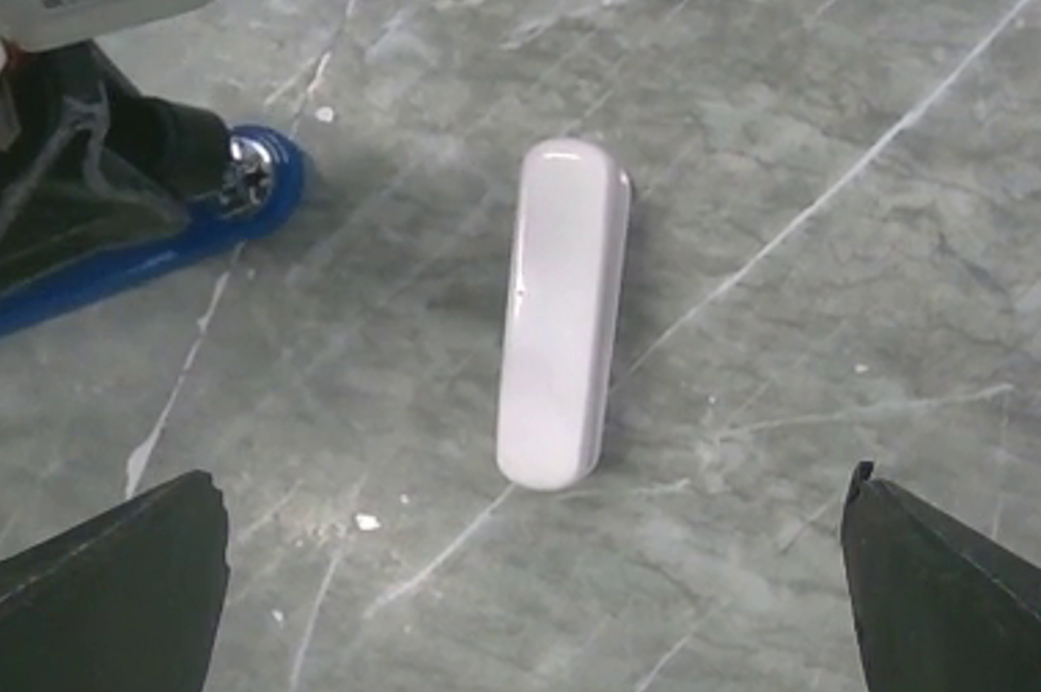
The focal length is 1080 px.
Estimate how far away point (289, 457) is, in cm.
37.4
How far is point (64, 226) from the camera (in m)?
0.291
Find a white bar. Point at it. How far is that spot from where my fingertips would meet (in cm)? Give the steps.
Where the fingertips would meet: pixel (533, 499), depth ~ 14.9 cm
White bar: pixel (567, 267), depth ~ 31.4 cm
Ahead = object depth - fingertip depth = 31.4 - 14.9 = 16.5 cm
Right of the fingertips ~ 0.4 cm
Down from the fingertips ~ -4.7 cm
Total distance = sqrt(ahead**2 + right**2 + down**2) = sqrt(16.5**2 + 0.4**2 + (-4.7)**2) = 17.2 cm
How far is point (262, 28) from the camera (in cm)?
38.1
